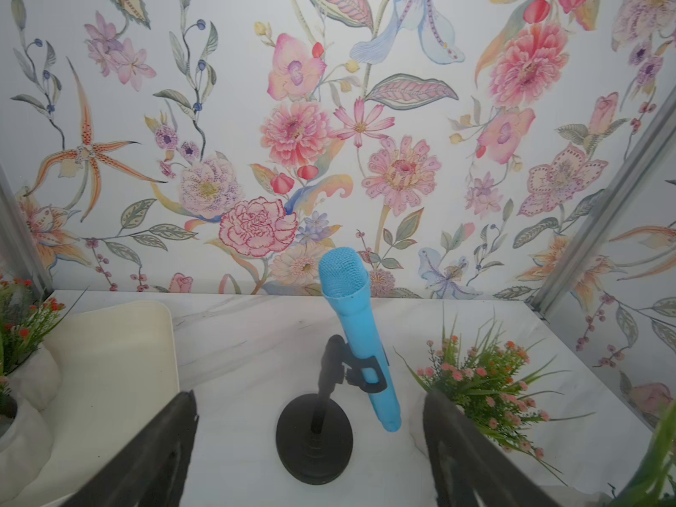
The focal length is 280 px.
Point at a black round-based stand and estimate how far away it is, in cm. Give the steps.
Pixel: (315, 456)
Endpoints: (276, 439), (352, 439)
Apparent size = 352 - 276 = 76 px
Actual size ≈ 10.9 cm
Distance = focal length · actual size / apparent size = 280 · 10.9 / 76 = 40.2 cm
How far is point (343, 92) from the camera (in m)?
0.47
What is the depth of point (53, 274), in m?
0.59
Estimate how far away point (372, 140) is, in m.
0.52
